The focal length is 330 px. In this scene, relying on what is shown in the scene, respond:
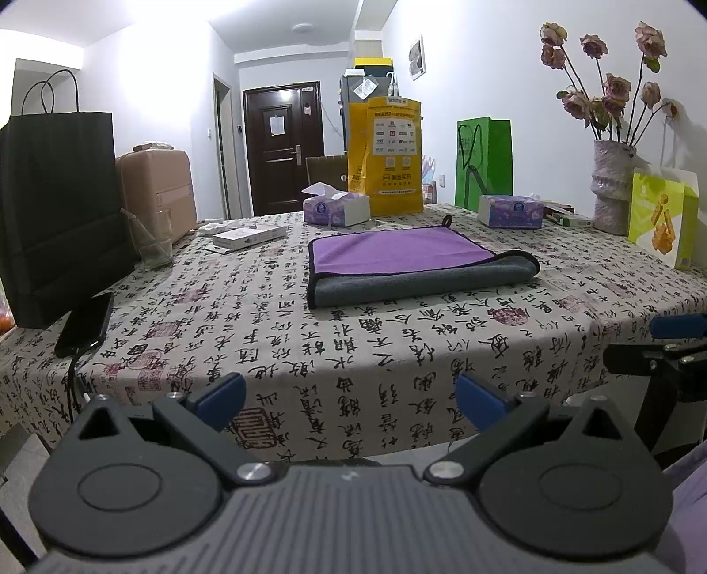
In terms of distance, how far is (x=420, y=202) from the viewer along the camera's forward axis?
85.7cm

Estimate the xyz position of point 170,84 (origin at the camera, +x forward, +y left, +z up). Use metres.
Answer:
(2.296, 1.718, 1.983)

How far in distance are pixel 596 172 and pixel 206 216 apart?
3.215m

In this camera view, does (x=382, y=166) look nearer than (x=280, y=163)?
Yes

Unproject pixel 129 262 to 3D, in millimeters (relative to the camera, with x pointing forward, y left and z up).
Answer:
(531, 431, 63)

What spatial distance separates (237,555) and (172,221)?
0.782 meters

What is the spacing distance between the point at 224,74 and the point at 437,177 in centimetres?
321.3

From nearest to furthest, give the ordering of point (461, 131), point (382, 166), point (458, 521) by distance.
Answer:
1. point (458, 521)
2. point (382, 166)
3. point (461, 131)

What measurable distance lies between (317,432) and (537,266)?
0.334m

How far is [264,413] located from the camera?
0.864 feet

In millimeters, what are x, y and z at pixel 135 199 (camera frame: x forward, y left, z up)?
(551, 445, 196)

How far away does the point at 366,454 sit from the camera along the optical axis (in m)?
0.286

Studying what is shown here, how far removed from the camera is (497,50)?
111.8 centimetres

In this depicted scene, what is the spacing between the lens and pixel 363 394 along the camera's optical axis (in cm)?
26.5

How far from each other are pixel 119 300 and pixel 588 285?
2.246ft

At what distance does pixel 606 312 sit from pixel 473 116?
1647 millimetres

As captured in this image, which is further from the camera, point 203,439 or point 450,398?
point 450,398

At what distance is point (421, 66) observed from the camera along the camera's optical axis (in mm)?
2076

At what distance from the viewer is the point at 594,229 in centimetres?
68.8

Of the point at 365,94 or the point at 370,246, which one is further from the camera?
the point at 365,94

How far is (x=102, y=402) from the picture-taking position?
2.84 inches

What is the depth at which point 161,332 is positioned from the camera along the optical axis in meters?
0.324

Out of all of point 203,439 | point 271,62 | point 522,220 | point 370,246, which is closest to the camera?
point 203,439
